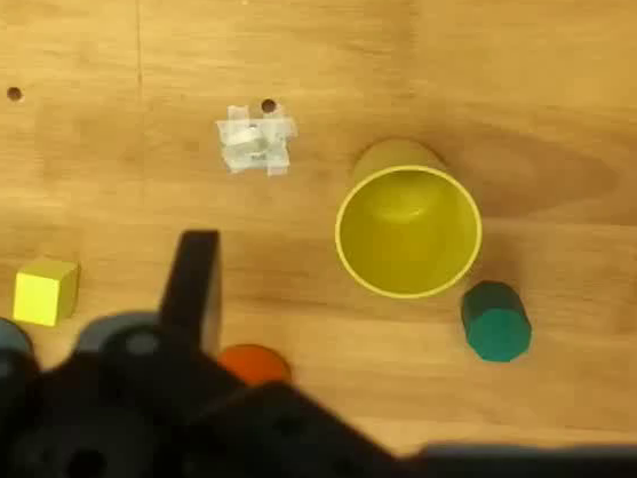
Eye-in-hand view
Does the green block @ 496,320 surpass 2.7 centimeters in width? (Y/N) Y
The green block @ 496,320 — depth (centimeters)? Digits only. 51.2
